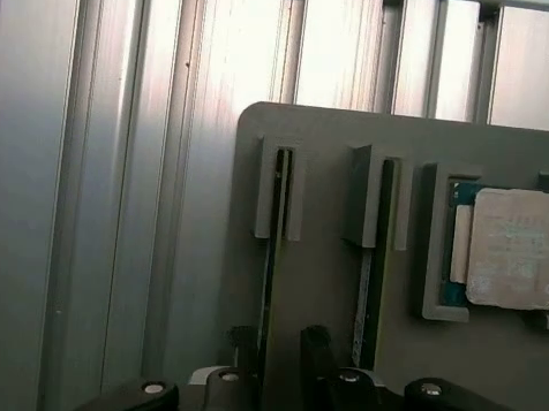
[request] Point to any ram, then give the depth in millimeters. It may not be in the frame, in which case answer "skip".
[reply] x=275, y=241, 159mm
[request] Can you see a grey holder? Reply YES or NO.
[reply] YES
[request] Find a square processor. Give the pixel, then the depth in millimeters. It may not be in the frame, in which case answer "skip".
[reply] x=521, y=249, 170mm
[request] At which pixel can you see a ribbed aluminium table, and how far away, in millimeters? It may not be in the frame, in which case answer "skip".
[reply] x=53, y=195, 175mm
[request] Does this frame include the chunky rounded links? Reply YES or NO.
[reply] NO
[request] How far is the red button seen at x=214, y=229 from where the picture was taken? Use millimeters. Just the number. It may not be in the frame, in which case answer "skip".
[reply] skip
